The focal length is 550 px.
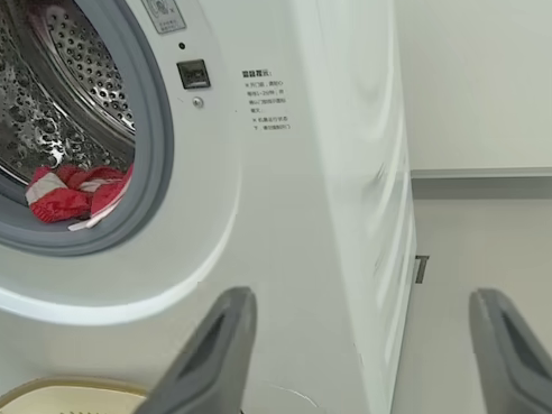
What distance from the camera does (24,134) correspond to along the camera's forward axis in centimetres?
66.3

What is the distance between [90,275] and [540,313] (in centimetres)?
59.2

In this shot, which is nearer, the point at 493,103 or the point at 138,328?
the point at 138,328

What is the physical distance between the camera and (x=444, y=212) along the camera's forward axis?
41.69 inches

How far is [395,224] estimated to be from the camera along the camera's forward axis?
2.357 ft

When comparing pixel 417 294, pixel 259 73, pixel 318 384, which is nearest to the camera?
pixel 259 73

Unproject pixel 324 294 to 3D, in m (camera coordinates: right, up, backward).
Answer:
(0.042, -0.077, -0.480)

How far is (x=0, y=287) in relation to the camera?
61.5 centimetres

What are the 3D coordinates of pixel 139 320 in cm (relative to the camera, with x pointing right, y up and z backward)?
(-13.8, -11.5, -56.1)

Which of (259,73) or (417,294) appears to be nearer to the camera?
(259,73)

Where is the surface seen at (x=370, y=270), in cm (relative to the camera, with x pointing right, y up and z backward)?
(9.4, -6.3, -54.3)

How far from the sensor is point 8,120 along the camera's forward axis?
0.656 metres

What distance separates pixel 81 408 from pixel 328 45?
1.598 feet

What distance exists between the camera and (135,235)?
53.2 cm

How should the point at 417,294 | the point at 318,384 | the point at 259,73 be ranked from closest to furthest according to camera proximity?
the point at 259,73 → the point at 318,384 → the point at 417,294

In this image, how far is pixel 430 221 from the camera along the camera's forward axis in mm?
1039

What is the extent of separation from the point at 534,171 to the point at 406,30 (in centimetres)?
33.1

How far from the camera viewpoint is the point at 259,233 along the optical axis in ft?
1.542

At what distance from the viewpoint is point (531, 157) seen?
0.950 metres

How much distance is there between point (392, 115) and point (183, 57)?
1.133ft

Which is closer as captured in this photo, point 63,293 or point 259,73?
point 259,73

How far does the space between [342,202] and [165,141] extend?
152mm

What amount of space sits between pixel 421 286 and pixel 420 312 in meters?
0.066
